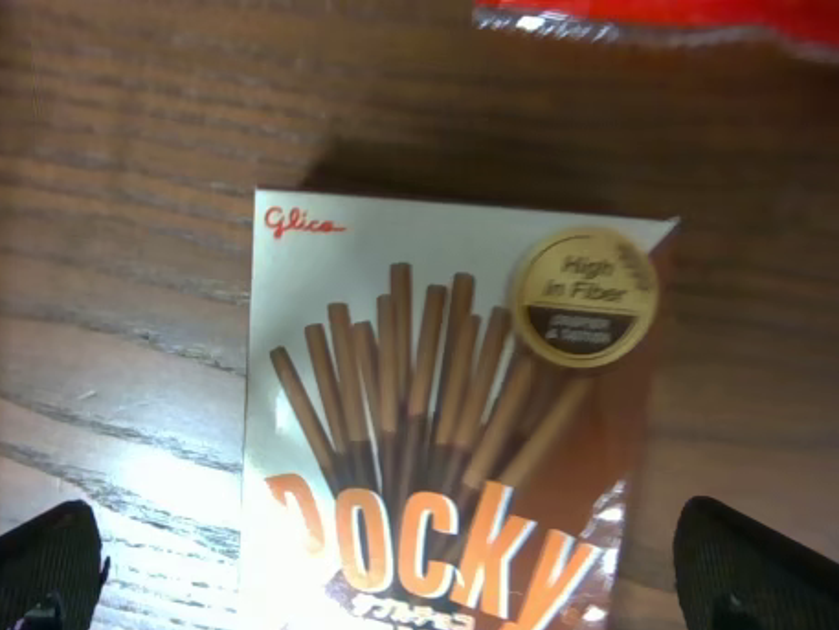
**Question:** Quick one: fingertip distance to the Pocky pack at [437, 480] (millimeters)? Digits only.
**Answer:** 25

